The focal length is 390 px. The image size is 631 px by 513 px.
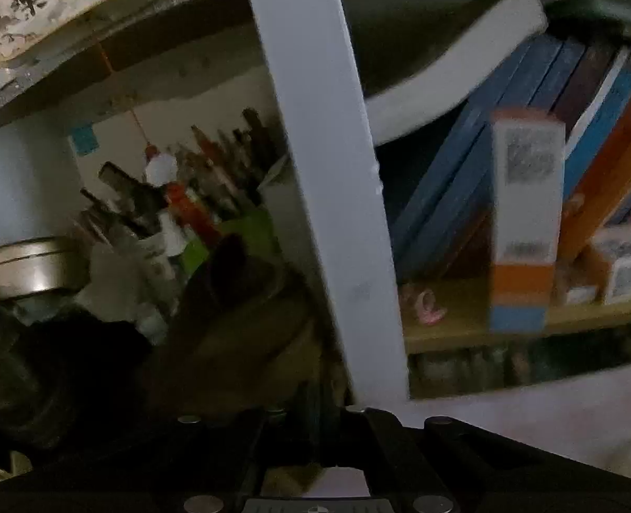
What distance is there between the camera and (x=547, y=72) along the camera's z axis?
8.68 inches

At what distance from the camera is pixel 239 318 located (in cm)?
22.3

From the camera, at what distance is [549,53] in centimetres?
21.5

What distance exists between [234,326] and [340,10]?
176 mm

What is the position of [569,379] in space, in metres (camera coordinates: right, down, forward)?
(0.186, 0.085, 0.232)

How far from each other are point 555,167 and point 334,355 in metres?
0.177

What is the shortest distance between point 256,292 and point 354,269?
0.058 metres

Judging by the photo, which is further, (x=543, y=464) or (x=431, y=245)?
(x=431, y=245)

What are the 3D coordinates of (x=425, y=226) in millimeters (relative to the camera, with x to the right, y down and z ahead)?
(82, -24, 285)

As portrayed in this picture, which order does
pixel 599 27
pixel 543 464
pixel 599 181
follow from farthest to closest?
1. pixel 599 181
2. pixel 599 27
3. pixel 543 464

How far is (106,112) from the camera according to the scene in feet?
1.496

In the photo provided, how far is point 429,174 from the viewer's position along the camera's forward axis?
0.268 meters

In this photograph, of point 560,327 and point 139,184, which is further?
point 139,184

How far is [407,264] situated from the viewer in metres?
0.300

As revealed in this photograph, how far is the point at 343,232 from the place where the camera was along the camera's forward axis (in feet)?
0.662

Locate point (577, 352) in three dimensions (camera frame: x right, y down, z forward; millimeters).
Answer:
(219, 75, 266)

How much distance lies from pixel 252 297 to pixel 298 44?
0.461 ft

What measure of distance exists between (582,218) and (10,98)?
1.567 feet

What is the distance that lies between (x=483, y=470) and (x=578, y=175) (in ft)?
0.886

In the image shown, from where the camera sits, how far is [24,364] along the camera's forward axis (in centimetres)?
19.8

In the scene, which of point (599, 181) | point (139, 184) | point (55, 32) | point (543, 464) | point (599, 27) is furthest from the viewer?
point (139, 184)

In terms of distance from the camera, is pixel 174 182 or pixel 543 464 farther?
pixel 174 182

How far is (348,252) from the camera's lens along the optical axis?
208 mm
